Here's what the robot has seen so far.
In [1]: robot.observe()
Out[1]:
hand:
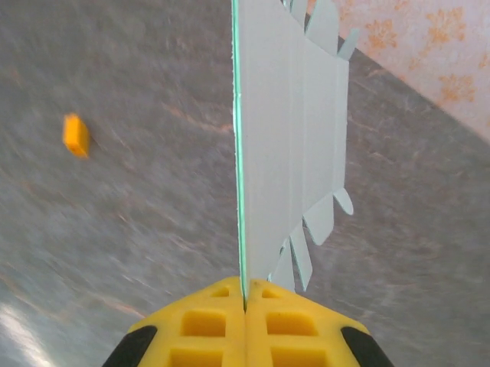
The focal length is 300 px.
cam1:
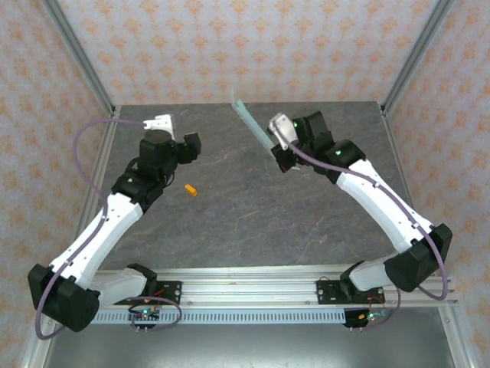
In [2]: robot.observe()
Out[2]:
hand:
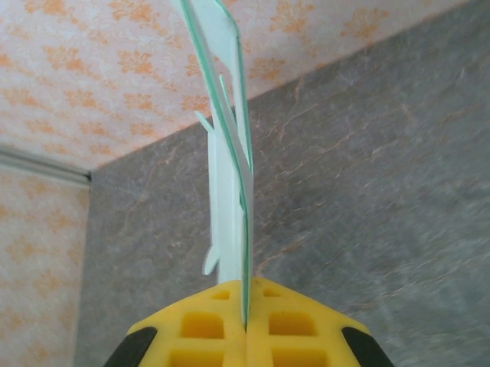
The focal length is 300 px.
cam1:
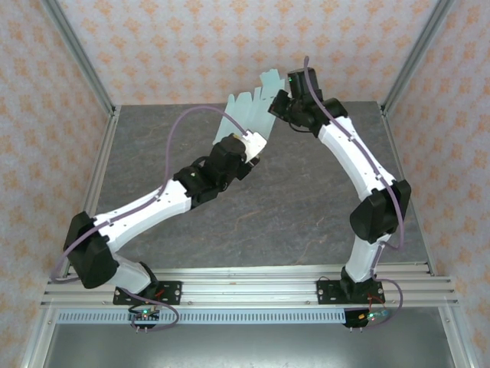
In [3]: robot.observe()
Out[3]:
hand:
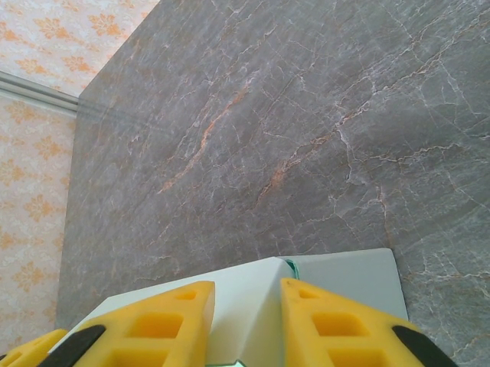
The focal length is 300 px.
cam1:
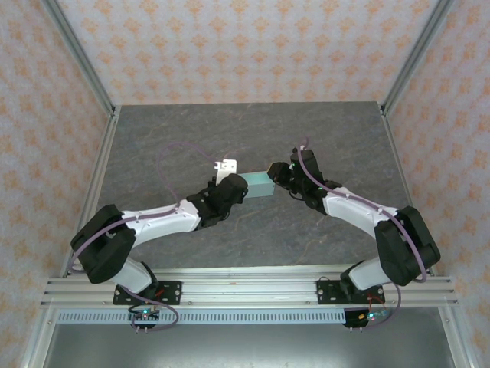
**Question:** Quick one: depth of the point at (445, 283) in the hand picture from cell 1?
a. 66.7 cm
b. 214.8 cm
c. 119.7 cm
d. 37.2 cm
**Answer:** d

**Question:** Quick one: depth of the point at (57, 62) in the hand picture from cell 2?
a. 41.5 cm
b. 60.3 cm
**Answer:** a

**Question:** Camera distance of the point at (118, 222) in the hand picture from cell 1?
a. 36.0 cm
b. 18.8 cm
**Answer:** a

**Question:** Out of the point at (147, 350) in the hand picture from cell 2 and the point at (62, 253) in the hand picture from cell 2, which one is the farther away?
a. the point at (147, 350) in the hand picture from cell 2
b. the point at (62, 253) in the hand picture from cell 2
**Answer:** b

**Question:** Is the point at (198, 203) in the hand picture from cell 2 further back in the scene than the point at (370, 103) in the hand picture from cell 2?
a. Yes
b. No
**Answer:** a

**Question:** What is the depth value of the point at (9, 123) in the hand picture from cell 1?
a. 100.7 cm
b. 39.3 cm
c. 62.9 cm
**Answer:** b

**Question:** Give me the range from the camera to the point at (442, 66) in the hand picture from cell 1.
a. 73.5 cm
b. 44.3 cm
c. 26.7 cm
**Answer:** b

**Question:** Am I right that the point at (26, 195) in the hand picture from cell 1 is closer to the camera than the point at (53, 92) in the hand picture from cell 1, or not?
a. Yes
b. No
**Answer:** a

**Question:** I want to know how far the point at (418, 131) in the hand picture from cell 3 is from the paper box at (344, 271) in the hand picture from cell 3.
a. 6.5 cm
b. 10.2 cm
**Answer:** b

